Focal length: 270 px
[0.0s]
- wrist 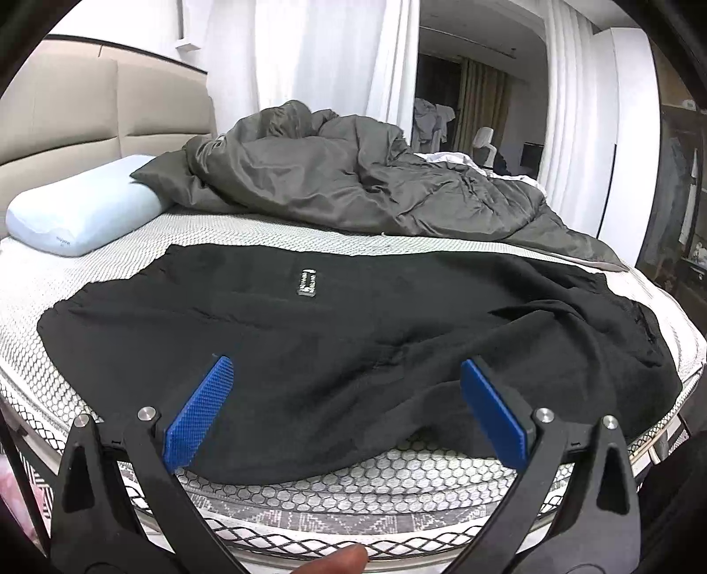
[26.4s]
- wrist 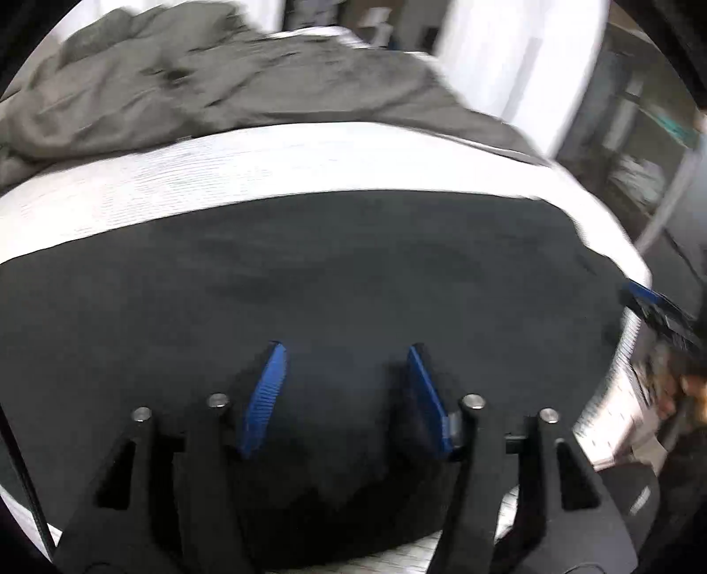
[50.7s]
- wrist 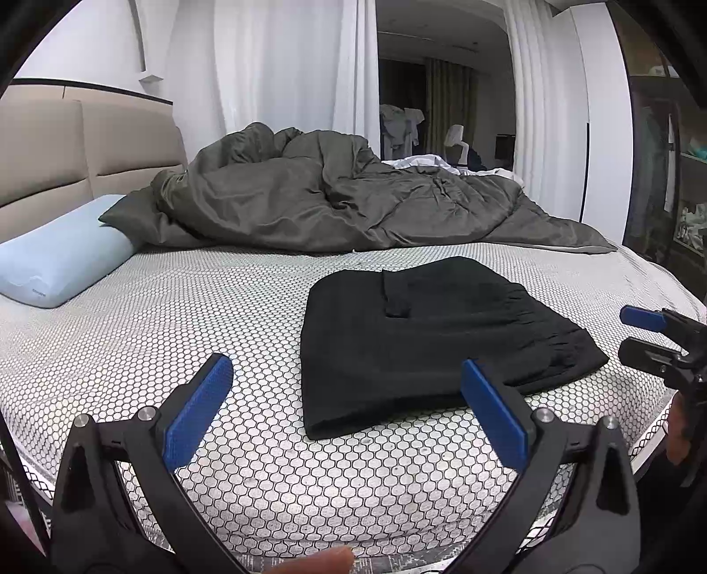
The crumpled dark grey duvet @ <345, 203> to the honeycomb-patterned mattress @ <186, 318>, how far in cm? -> 52.1 centimetres
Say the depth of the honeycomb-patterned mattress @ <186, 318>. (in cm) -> 37.2 centimetres
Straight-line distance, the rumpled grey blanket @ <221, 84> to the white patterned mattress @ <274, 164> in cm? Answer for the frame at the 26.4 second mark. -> 29.8 centimetres
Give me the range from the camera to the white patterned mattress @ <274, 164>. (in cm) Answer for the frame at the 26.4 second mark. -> 38.3 centimetres
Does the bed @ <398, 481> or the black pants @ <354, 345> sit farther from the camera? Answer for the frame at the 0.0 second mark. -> The black pants
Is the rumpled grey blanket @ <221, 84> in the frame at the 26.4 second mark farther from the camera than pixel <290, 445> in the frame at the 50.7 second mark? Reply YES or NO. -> YES
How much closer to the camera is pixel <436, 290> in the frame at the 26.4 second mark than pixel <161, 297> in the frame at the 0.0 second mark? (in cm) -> 11.8 centimetres
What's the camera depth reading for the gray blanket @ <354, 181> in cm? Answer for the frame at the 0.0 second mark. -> 81.3 centimetres
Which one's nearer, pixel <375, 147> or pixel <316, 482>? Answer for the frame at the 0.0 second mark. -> Pixel <316, 482>
